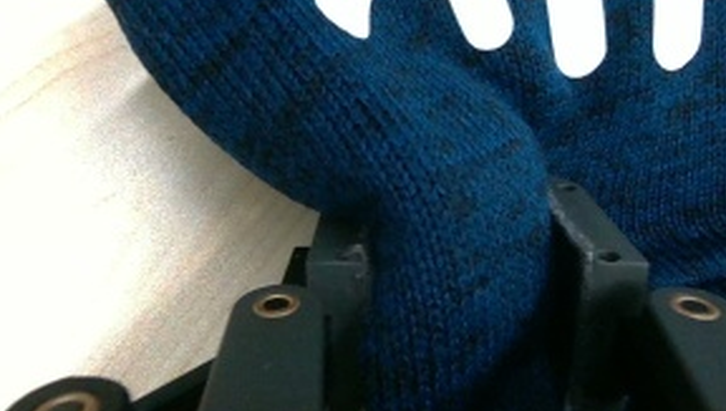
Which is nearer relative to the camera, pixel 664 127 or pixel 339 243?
pixel 339 243

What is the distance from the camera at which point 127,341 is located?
0.338 ft

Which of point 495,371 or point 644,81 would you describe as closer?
point 495,371

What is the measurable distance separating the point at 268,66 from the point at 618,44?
72 millimetres

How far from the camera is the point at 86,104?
11.3cm

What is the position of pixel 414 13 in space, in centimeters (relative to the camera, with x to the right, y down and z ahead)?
(0.9, -3.4, 9.4)

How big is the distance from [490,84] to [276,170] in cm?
4.1

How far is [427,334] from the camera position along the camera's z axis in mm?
79

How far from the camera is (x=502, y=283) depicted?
0.266 ft

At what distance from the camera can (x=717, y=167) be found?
110 millimetres

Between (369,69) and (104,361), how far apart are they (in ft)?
0.229

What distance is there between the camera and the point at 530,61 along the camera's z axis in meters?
0.098

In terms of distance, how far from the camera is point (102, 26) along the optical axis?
118 millimetres

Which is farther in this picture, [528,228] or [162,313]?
[162,313]

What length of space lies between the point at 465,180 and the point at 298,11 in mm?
36

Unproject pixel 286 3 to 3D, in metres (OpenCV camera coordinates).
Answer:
(-0.012, -0.031, 0.083)

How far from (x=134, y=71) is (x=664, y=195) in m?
0.114

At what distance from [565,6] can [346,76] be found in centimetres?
5.1

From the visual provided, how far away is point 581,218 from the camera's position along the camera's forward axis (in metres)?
0.085

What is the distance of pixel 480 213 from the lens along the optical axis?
81mm

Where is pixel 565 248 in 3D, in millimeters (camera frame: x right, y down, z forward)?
(31, 7, 82)
